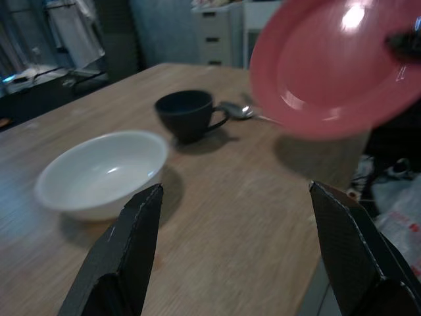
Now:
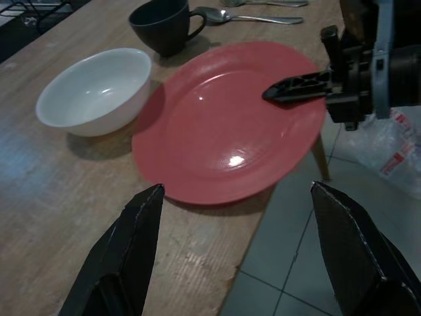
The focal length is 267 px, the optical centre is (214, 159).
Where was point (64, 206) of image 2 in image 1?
[29, 306]
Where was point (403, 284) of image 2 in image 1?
on the gripper
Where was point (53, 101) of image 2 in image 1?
[59, 173]
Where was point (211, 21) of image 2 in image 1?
[232, 116]
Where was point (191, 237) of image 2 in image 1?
out of view
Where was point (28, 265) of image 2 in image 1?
out of view
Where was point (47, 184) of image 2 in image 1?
[21, 269]
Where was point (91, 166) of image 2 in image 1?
[76, 257]
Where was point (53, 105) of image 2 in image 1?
[57, 178]
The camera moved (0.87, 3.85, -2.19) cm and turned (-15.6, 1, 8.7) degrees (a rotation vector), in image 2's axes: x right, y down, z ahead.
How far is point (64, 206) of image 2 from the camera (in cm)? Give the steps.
Match in image 1: (29, 306)
Lens distortion: small
Without the rotation = (29, 306) rotated by (15.6, -1, -8.7) degrees = (60, 246)
Shift in y = 246 - 206 = 40 px
Pixels from centre = 246 - 159 = 87 px
Depth = (focal length * move down - pixels from centre * move ahead) / shift = (267 * 3.85 - 87 * (-2.19)) / 40 = (1027.95 - (-190.53)) / 40 = 1218.48 / 40 = 30.5 cm
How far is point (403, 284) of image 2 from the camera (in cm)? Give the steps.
Match in image 1: it moves with the camera, so can't triangulate
Estimated depth ~ 6.2 cm
